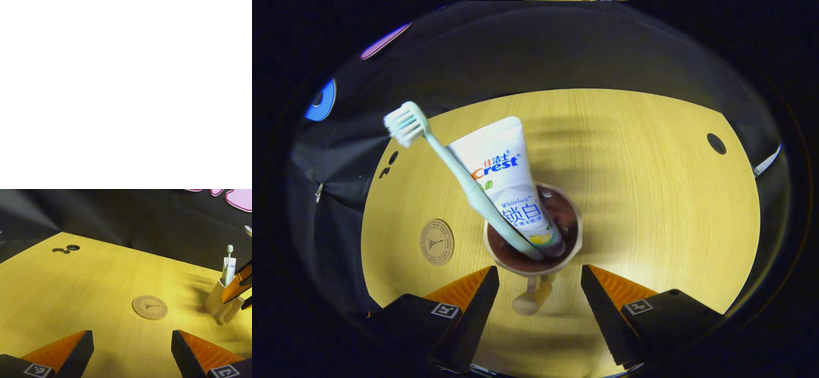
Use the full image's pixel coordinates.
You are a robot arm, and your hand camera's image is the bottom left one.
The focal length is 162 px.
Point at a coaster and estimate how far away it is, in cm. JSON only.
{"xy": [150, 307], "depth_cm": 37.7}
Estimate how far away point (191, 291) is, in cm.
47.9
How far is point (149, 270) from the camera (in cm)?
55.0
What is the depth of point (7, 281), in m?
0.319
